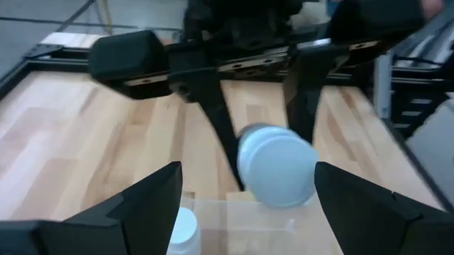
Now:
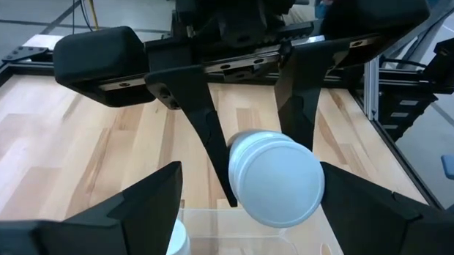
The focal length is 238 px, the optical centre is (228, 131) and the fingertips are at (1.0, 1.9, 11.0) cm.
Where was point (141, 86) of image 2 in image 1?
[161, 82]
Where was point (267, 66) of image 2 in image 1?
[276, 65]
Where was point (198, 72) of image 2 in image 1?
[213, 73]
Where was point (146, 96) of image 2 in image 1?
[163, 91]
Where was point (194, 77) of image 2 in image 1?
[210, 78]
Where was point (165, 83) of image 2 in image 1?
[185, 82]
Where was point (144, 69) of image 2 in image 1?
[165, 68]
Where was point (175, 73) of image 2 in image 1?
[193, 74]
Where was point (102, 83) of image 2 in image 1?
[127, 80]
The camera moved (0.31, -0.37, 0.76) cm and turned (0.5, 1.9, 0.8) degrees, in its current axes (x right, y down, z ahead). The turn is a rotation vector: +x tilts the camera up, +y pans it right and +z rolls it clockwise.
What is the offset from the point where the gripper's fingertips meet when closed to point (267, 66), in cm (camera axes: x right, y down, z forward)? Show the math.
Match in image 1: (276, 65)
Lens distortion: small
Without the rotation = (276, 65) rotated by (-0.5, -1.9, -0.8) degrees = (267, 67)
Shift in y = 67 - 66 = 1 px, too small to triangulate
Estimated depth ~ 14.4 cm
Right of the camera = (x - centre x) * depth / focal length = (267 - 228) * 14.4 / 238 = 2.4 cm
Down from the camera = (y - centre y) * depth / focal length = (66 - 131) * 14.4 / 238 = -3.9 cm
From the fingertips = (right, down, depth) - fingertips = (2.4, -3.9, 14.4) - (1.0, 1.9, 11.0) = (1.4, -5.8, 3.4) cm
Between the fingers? no
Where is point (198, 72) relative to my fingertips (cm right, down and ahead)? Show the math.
Match in image 1: (213, 73)
Lens distortion: small
Without the rotation = (213, 73) rotated by (-0.5, -1.9, -0.8) degrees = (204, 75)
Shift in x = 204 - 198 = 6 px, too small to triangulate
Estimated depth ~ 11.7 cm
Right of the camera = (x - centre x) * depth / focal length = (198 - 228) * 11.7 / 238 = -1.5 cm
Down from the camera = (y - centre y) * depth / focal length = (72 - 131) * 11.7 / 238 = -2.9 cm
From the fingertips = (right, down, depth) - fingertips = (-1.5, -2.9, 11.7) - (1.0, 1.9, 11.0) = (-2.5, -4.8, 0.7) cm
Between the fingers? no
